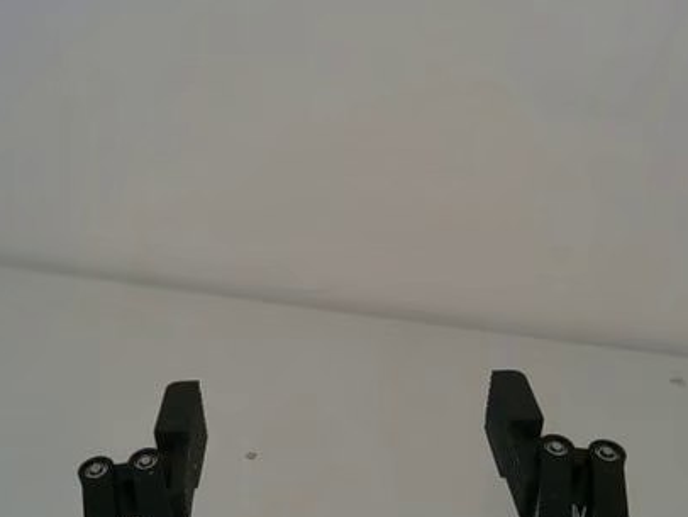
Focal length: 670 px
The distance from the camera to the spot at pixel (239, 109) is 40.6 cm.
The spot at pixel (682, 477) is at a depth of 32.0 cm.
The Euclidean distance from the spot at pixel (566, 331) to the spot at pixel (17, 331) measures 34.8 cm.
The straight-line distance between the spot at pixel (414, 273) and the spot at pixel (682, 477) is 19.3 cm.
